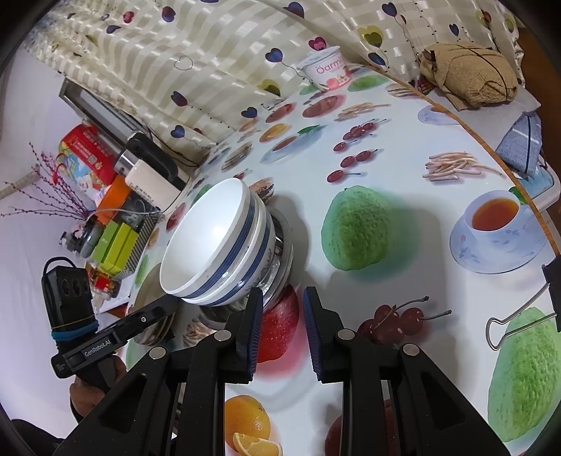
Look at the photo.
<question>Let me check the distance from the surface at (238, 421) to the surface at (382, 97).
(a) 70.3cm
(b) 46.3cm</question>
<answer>(b)</answer>
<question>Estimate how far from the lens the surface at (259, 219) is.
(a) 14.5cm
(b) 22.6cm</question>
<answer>(a)</answer>
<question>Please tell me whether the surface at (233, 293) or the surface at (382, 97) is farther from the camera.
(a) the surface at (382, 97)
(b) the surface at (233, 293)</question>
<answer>(a)</answer>
